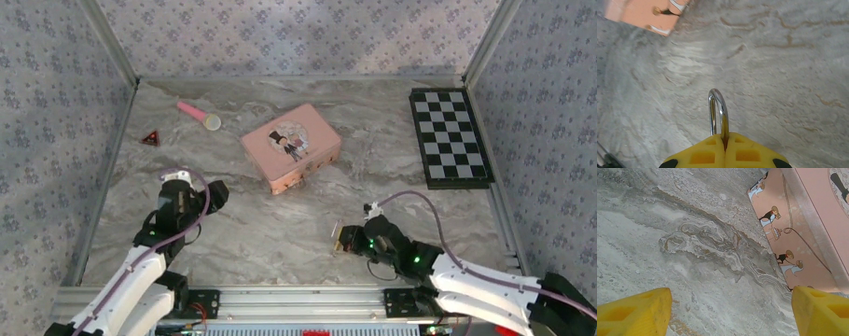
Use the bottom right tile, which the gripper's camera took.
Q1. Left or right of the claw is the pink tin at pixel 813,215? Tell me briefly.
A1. It's right for the pink tin at pixel 813,215.

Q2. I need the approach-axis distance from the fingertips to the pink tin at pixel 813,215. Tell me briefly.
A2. The pink tin at pixel 813,215 is 10.6 cm ahead.

